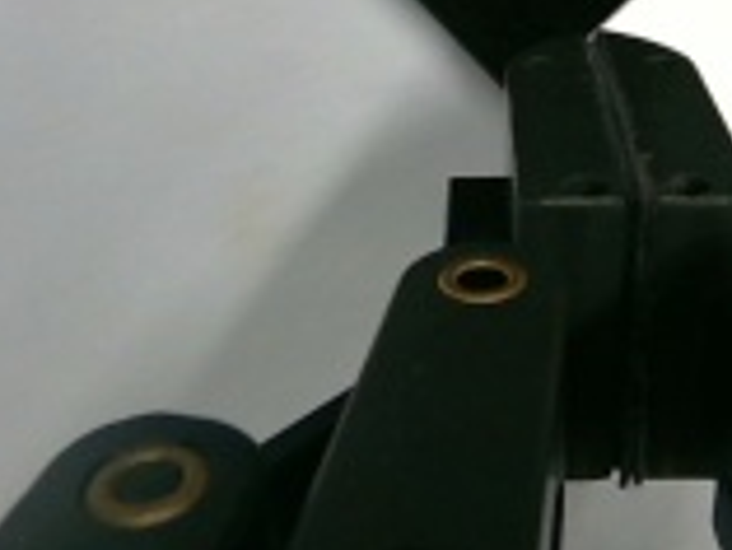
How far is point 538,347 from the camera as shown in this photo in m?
0.07

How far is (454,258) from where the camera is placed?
0.256ft

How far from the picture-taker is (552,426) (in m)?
0.06

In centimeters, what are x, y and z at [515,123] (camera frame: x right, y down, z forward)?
(1.3, -1.4, 9.0)

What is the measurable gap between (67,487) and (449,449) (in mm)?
22

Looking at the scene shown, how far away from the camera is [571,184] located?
0.260ft

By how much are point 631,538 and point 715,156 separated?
42 mm

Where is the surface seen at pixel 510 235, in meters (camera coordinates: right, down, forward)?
(0.012, -0.003, 0.083)

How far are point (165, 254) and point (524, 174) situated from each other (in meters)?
0.04

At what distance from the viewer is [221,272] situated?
0.11 meters

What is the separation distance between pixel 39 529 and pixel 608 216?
0.142ft

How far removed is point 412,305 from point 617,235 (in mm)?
17

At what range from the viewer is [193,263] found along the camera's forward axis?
109 mm

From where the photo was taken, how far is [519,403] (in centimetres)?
6.2

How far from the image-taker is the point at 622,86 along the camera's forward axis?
9.5cm

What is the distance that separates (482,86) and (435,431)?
0.179 ft

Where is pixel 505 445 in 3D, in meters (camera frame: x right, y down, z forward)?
(0.008, 0.010, 0.059)

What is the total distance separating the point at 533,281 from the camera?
0.07 metres
